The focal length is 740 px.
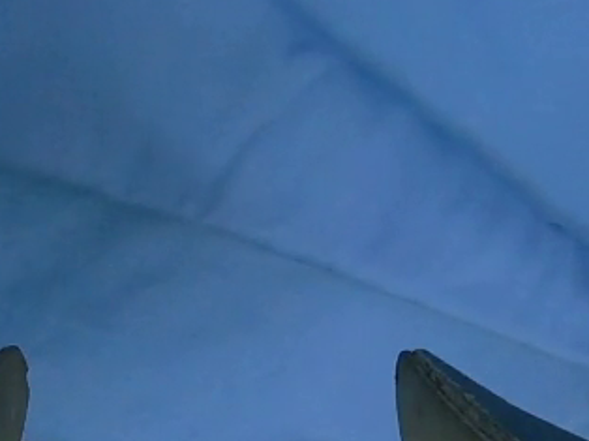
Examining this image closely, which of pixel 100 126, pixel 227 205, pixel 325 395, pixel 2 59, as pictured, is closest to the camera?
pixel 2 59

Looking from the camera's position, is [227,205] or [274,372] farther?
[274,372]

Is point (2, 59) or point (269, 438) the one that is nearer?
point (2, 59)

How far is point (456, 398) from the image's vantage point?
0.113m

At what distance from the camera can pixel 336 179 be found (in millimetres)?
258

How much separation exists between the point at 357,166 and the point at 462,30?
63 millimetres

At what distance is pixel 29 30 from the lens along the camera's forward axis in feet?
0.618

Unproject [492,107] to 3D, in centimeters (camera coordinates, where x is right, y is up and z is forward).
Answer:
(7.8, 4.4, 30.2)

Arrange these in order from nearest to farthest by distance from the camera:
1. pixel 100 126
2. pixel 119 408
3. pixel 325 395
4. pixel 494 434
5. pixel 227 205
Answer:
1. pixel 494 434
2. pixel 100 126
3. pixel 227 205
4. pixel 119 408
5. pixel 325 395

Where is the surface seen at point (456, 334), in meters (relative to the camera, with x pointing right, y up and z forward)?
(0.079, -0.056, 0.364)

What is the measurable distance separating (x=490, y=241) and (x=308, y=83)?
0.388ft

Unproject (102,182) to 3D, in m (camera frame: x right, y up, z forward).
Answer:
(-0.057, 0.011, 0.216)

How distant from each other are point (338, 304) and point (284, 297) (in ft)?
0.096

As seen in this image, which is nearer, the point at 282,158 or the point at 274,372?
the point at 282,158

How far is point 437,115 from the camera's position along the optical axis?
0.288 meters

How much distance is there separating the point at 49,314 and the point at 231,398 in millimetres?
94

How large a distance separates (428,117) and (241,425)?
0.480 ft

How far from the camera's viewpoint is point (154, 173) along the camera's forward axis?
225 mm

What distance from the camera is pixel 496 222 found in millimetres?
321

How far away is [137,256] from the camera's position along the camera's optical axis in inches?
9.54

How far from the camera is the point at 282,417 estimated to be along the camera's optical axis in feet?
1.053

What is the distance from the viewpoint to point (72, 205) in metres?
0.221

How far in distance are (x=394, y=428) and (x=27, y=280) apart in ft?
0.719
